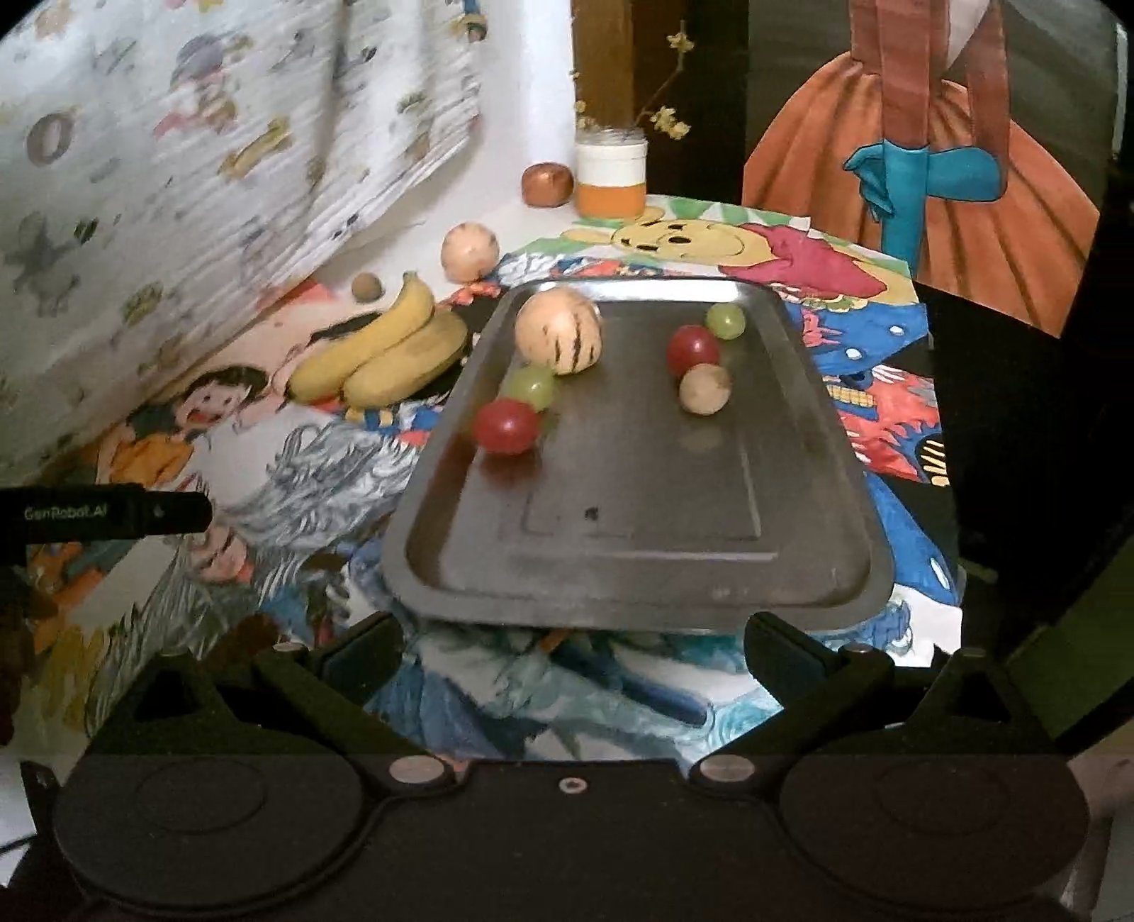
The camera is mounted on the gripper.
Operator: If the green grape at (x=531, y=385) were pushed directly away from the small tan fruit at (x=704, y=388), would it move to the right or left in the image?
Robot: Left
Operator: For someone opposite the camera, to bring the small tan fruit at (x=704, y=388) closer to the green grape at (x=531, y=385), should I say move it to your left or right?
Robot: Right
